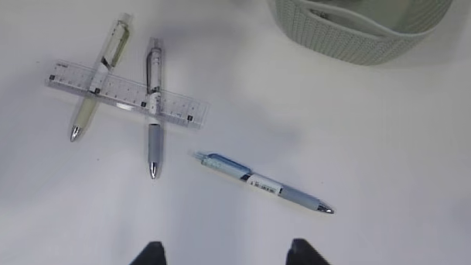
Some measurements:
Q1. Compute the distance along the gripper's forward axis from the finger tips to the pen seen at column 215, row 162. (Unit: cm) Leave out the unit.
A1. 24.7

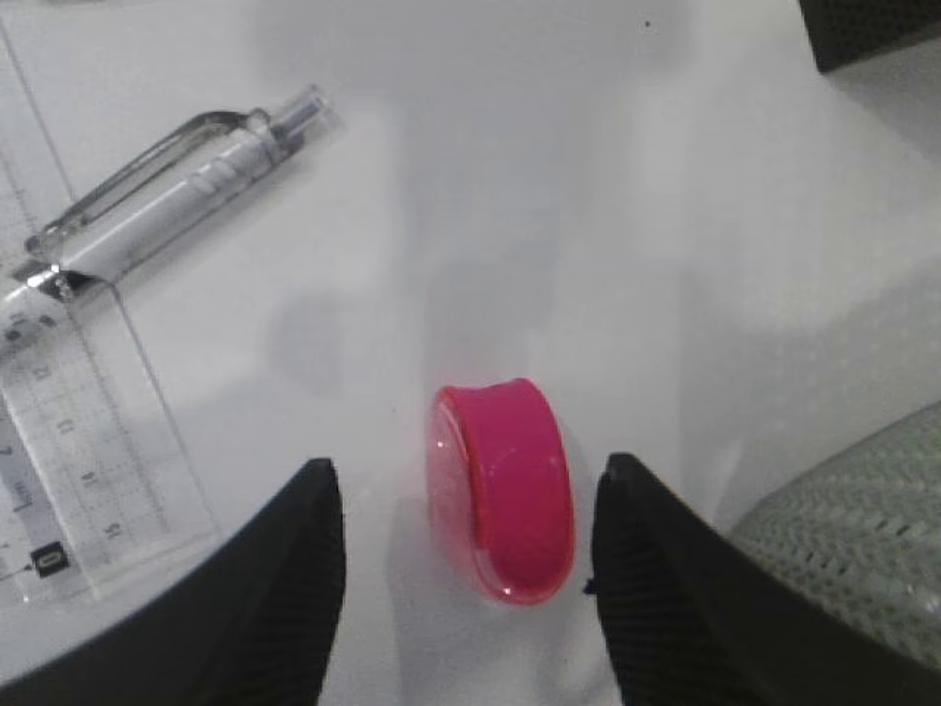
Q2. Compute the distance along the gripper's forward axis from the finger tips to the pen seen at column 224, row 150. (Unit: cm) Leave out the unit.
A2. 3.8

